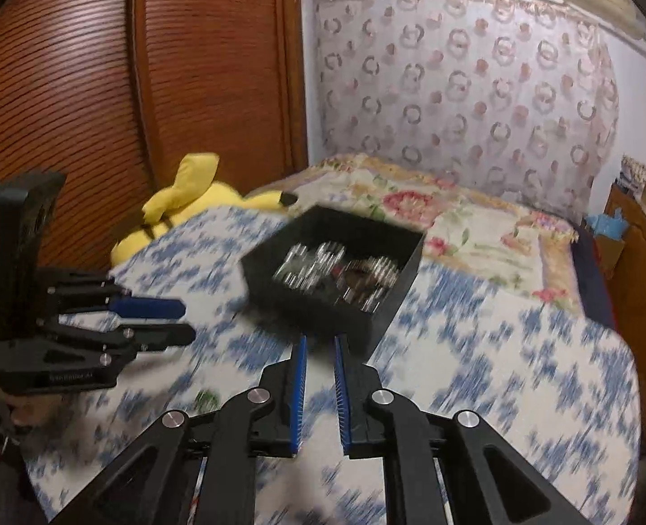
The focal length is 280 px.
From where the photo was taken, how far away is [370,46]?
1568 mm

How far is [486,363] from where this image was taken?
0.644 ft

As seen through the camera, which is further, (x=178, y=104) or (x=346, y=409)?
(x=178, y=104)

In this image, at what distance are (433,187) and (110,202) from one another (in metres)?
1.319

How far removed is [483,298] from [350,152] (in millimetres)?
2143

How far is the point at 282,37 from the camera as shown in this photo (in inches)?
38.08

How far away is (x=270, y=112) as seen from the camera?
3.711 ft

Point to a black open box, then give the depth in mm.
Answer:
(322, 320), 209 mm

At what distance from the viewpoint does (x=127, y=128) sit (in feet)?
2.106

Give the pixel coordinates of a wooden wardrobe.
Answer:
(96, 106)

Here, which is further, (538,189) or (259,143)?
(538,189)

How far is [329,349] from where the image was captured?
22.3 centimetres

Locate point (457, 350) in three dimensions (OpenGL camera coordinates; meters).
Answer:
(0.117, -0.075, -0.211)

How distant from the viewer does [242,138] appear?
3.456 ft

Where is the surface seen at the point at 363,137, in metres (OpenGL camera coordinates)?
(0.319, 0.999, -2.037)

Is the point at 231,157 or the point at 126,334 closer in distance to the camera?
the point at 126,334

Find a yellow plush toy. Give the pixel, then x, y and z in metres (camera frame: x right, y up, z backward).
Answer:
(186, 196), at (-0.343, 0.169, -0.626)

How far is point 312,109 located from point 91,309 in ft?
7.594

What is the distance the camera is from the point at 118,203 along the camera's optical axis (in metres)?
0.706

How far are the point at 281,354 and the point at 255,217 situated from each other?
25.3cm
